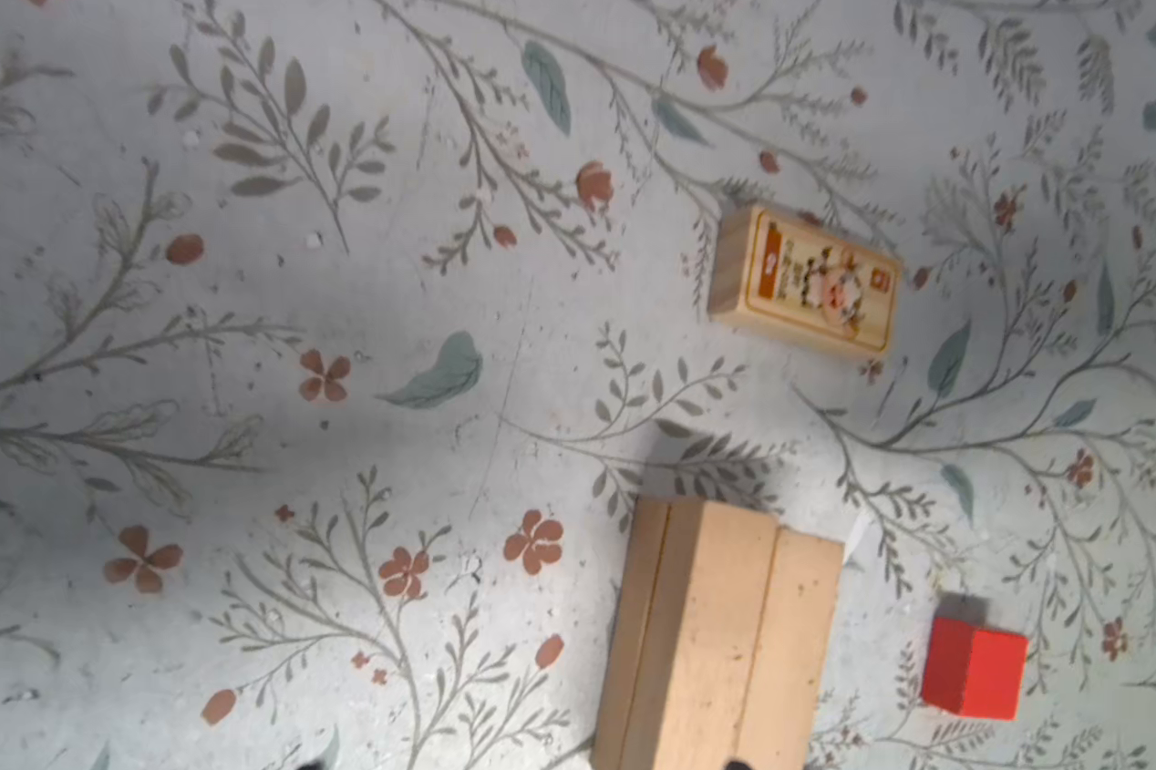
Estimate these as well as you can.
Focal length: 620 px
### 5 cm of clearance, enough for the red cube at 973,674? Answer yes or no.
yes

### Say the depth of the red cube at 973,674. [cm]
about 21.3 cm

